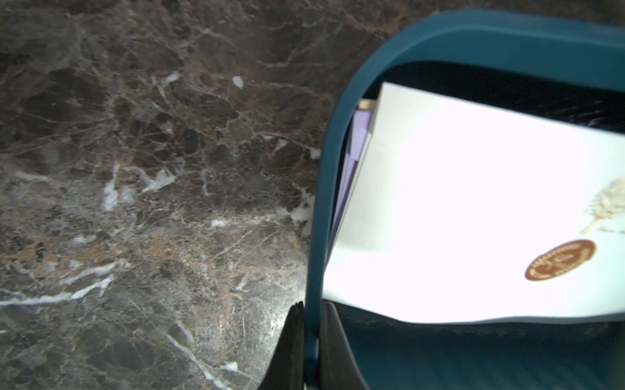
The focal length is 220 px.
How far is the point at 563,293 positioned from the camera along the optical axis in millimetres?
127

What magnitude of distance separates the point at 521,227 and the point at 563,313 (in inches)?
3.50

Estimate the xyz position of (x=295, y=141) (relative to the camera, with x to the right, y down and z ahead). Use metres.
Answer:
(-0.007, -0.028, 0.136)

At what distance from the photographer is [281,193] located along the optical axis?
0.455ft

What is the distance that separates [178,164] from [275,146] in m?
0.059

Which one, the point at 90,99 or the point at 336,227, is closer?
the point at 336,227

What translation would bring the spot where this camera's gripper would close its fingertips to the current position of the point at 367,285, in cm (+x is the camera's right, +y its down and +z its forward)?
(3.3, -0.2, 2.4)

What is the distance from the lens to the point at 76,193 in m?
0.128

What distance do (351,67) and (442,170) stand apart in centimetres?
8.3

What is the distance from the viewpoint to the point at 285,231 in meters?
0.141

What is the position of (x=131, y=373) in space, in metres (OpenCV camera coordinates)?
(-0.114, 0.113, 0.143)

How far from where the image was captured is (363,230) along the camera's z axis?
10.2 cm

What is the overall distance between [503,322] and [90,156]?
278 millimetres

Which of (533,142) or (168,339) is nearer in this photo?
(533,142)

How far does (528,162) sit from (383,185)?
0.055 metres

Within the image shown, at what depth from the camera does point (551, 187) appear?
3.53 inches

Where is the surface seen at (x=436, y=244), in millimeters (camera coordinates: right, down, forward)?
(63, 26, 108)

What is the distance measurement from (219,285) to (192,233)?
3.6 centimetres

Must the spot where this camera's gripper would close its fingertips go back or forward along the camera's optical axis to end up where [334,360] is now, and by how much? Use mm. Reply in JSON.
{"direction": "back", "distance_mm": 32}

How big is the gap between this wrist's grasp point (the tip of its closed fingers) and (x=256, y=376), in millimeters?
96

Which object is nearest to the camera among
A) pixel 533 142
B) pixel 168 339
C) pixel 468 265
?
pixel 533 142

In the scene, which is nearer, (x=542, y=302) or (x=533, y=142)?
(x=533, y=142)

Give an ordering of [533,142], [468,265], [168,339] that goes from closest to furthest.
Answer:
[533,142] < [468,265] < [168,339]

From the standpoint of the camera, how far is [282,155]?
136 mm

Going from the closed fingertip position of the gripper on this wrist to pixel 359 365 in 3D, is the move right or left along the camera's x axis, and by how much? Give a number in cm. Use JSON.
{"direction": "right", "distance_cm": 2.8}

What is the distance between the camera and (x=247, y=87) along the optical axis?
130mm

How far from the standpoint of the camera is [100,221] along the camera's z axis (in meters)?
0.131
